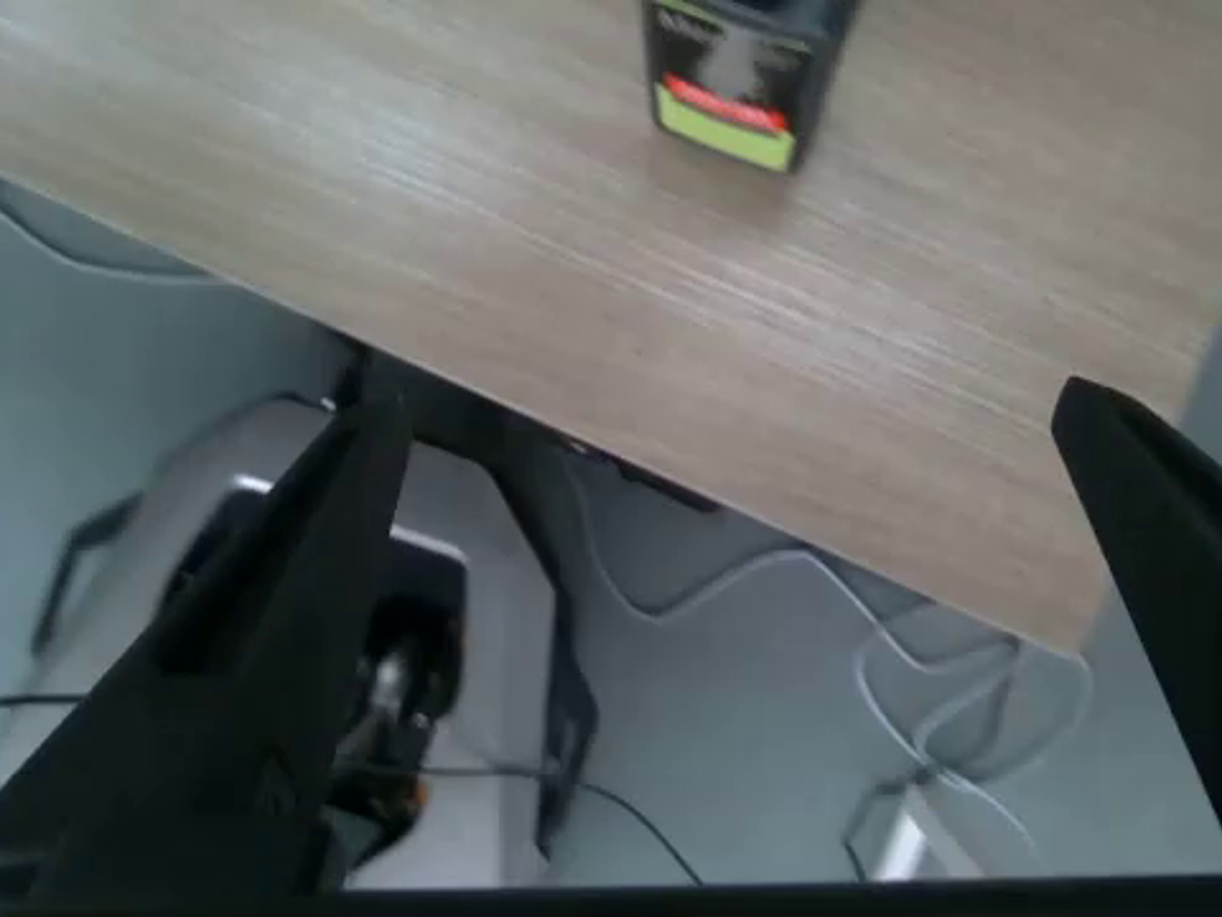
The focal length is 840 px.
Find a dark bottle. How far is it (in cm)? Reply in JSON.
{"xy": [737, 62], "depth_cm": 26.5}
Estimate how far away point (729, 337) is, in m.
0.342
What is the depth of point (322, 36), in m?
0.347
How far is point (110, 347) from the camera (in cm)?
105.1
